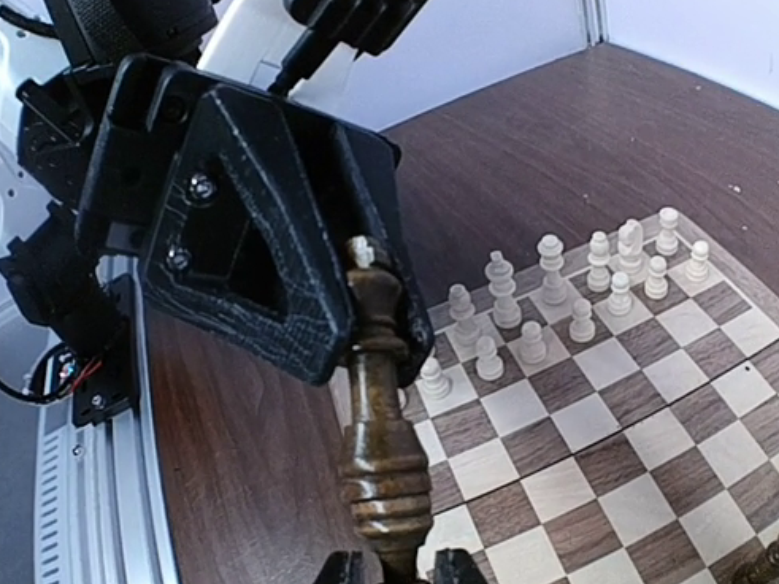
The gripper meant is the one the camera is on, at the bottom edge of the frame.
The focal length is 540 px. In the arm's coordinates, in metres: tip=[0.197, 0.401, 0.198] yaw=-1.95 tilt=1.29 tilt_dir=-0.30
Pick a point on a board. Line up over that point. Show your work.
Board: at (581, 457)
Going straight down, the gripper lands at: (398, 574)
Gap right in the image ≈ 0.056 m
Gap up in the image ≈ 0.103 m
Image right, in the arm's axes = (cos(yaw), sin(yaw)) = (cos(-1.95), sin(-1.95)) = (-0.370, -0.929)
Image up, in the arm's axes = (-sin(yaw), cos(yaw)) = (0.929, -0.370)
Move = gap right × image right + gap up × image up = 0.056 × (-0.370, -0.929) + 0.103 × (0.929, -0.370) = (0.075, -0.090) m
New position = tip + move = (0.197, 0.401) + (0.075, -0.090) = (0.272, 0.311) m
Length of the move = √(0.075² + (-0.090)²) = 0.117 m
Lined up already (within 0.02 m)? 0.117 ≥ 0.02, so no
